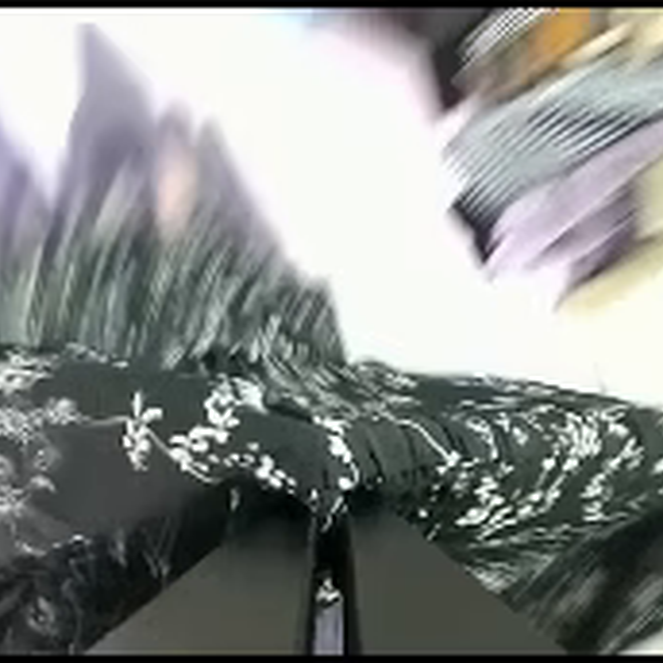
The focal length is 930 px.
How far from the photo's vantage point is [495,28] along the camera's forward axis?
919 millimetres

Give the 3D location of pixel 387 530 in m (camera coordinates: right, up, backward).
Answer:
(0.008, -0.030, -0.140)

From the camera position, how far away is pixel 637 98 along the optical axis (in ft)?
2.814

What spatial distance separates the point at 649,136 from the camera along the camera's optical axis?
864 millimetres

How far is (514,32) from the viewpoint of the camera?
0.908 m

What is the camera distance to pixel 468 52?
0.937m

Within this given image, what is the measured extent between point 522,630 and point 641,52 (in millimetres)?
832

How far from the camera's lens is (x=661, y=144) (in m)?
0.861

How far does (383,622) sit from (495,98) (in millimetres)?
856

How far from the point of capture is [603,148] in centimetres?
88.6

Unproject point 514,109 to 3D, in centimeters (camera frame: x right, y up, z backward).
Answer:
(17.9, 21.7, -91.4)

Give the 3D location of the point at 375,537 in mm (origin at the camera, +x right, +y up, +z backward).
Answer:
(7, -31, -139)

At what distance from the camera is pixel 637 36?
84.3cm

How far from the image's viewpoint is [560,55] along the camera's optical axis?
88.3cm

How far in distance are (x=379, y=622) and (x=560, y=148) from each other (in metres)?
0.836
